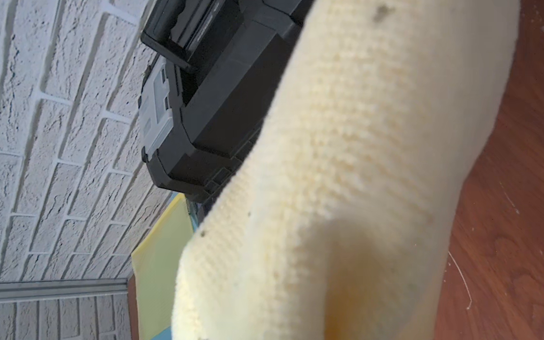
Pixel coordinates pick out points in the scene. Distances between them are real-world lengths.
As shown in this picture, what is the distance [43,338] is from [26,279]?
15.2 cm

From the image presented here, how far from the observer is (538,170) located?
0.840ft

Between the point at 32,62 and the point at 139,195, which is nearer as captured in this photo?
the point at 32,62

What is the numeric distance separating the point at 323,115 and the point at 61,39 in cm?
55.2

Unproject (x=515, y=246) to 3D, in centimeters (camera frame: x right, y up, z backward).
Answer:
(21.2, -6.2, -26.0)

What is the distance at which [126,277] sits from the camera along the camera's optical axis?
101.5 centimetres

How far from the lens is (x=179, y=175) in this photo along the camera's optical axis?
430mm

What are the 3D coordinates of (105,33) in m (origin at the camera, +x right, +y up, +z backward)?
(-0.236, 0.180, -0.503)

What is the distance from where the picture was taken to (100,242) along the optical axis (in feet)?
2.77

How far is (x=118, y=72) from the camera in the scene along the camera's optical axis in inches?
21.59

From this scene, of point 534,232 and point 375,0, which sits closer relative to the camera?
point 375,0

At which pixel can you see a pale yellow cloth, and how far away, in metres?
(373, 164), 0.059 metres

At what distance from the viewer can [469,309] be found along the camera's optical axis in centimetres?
28.1

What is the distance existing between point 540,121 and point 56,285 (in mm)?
1131

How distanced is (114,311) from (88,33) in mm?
780

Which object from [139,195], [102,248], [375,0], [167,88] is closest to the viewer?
[375,0]

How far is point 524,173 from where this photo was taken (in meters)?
0.27

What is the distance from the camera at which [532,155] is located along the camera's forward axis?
263 millimetres
